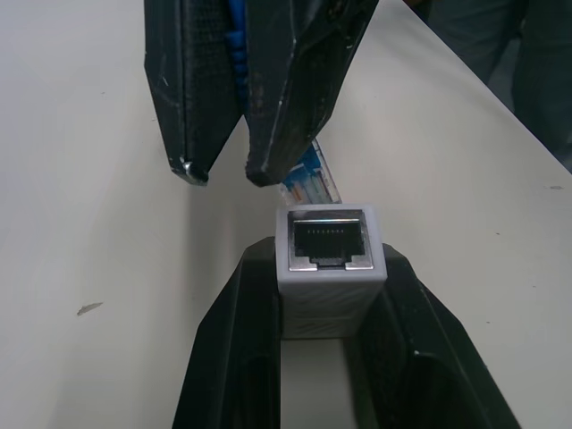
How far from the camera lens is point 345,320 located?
81mm

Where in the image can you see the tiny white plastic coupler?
(330, 246)

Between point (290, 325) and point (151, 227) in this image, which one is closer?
point (290, 325)

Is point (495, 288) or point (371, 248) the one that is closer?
point (371, 248)

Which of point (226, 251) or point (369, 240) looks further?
point (226, 251)

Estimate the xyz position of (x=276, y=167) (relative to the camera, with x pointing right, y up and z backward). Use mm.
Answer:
(-2, 8, -61)

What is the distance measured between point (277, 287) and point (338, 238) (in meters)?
0.02

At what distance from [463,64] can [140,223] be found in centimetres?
18.7

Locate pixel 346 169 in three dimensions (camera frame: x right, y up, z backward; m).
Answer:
(0.023, 0.018, -0.136)

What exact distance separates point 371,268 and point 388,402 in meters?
0.03

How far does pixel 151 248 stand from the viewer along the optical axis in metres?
0.12

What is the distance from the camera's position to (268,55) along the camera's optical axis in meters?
0.05

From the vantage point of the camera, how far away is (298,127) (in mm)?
61

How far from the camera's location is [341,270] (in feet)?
0.22

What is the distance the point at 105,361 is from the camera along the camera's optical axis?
0.09 m

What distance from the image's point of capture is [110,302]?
0.10 m

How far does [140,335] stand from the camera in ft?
0.31
